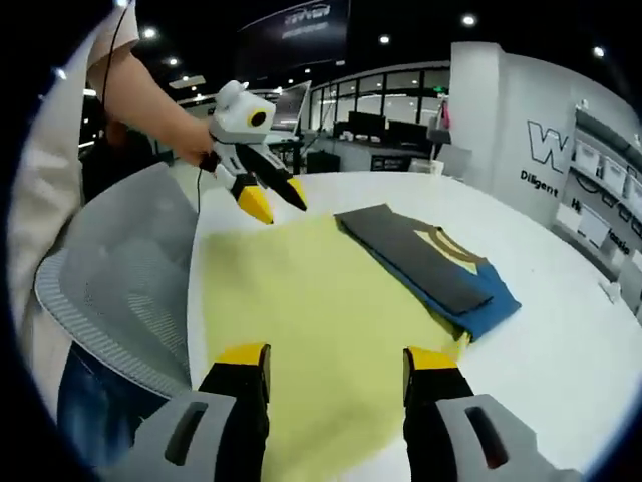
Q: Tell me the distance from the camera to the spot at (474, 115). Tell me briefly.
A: It's roughly 171.1 cm from the lens.
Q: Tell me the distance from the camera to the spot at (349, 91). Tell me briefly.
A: It's roughly 455.2 cm from the lens.
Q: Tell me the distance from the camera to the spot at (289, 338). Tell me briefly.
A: It's roughly 19.3 cm from the lens.
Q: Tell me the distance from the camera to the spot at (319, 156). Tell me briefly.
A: It's roughly 272.9 cm from the lens.
